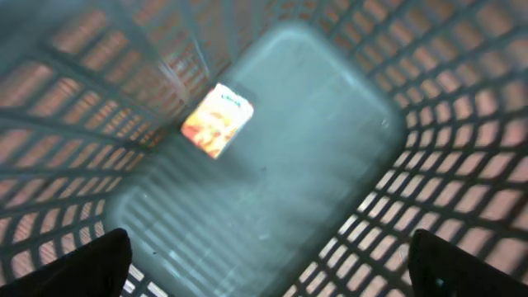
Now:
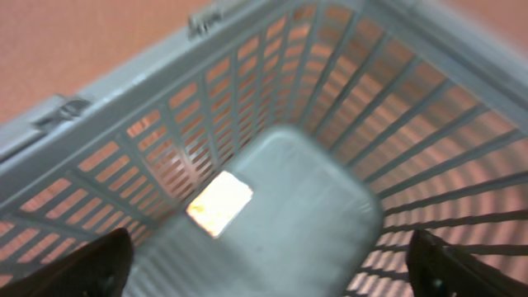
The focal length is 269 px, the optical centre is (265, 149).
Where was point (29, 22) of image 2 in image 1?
out of view
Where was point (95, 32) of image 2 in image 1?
out of view
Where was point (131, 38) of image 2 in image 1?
out of view
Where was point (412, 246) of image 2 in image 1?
on the gripper
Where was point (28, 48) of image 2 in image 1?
out of view
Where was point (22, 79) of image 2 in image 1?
out of view
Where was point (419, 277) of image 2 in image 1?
on the gripper
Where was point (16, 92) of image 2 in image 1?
out of view
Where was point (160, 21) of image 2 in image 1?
out of view
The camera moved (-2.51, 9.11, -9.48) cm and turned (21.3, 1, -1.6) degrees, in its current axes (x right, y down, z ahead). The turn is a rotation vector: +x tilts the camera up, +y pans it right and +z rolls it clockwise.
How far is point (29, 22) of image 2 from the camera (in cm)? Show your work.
Match in image 1: out of view, so can't triangulate
Depth ≈ 38.7 cm
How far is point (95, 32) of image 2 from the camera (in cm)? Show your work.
Match in image 1: out of view, so can't triangulate
Depth ≈ 40.7 cm
